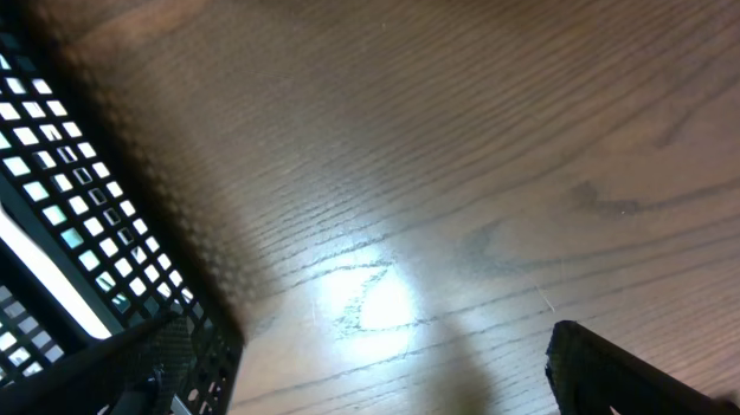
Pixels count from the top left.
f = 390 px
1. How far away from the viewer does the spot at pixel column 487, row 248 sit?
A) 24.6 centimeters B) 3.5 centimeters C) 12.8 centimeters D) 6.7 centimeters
A) 24.6 centimeters
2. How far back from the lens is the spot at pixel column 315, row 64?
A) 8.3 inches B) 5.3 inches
A) 8.3 inches
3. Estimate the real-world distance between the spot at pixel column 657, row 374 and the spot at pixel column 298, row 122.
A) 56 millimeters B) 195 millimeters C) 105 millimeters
B) 195 millimeters
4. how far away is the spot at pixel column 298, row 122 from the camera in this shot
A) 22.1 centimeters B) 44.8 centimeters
A) 22.1 centimeters
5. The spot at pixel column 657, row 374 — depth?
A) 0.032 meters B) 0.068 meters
B) 0.068 meters
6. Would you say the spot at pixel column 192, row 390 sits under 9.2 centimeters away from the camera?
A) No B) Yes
A) No
